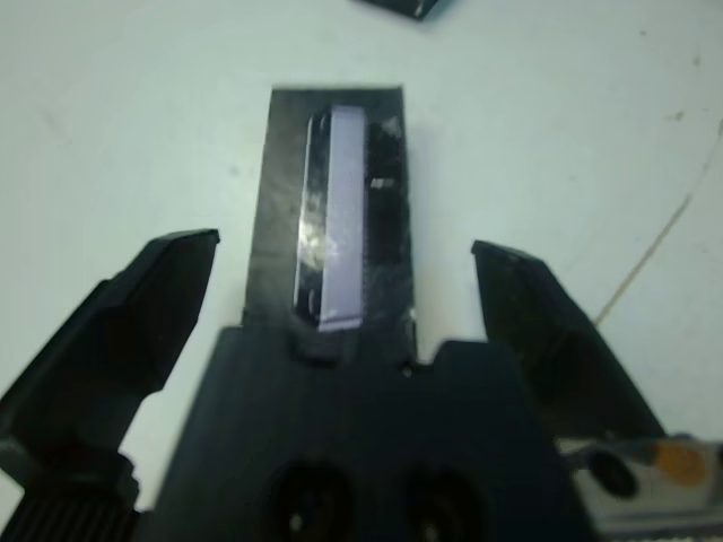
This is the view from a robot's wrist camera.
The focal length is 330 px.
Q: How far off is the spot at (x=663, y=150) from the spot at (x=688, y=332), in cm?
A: 8 cm
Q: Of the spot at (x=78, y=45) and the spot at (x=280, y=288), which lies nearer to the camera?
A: The spot at (x=280, y=288)
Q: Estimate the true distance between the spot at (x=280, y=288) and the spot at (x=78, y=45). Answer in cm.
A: 20 cm
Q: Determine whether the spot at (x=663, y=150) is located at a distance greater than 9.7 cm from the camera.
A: Yes
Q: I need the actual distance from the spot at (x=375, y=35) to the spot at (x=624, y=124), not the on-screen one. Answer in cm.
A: 13 cm
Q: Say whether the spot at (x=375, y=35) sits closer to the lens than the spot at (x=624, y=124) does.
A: No
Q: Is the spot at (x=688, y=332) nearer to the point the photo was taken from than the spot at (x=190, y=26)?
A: Yes
